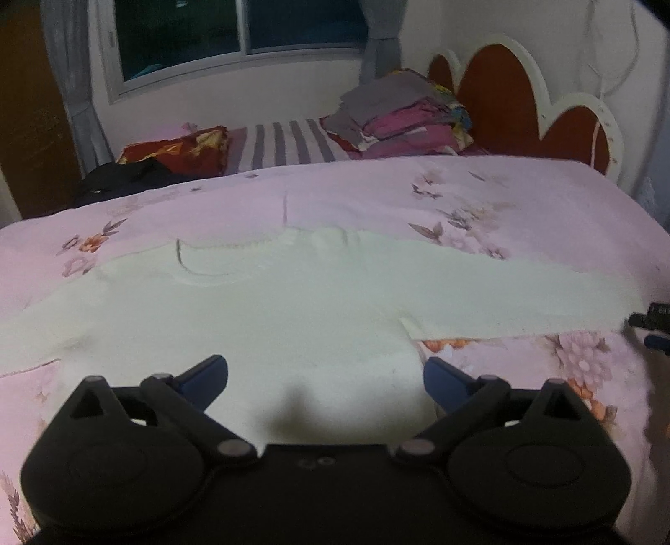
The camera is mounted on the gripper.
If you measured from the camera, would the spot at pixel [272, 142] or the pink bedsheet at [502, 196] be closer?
pink bedsheet at [502, 196]

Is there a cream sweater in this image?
Yes.

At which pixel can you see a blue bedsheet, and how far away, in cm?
Not visible.

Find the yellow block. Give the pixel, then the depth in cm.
Not visible.

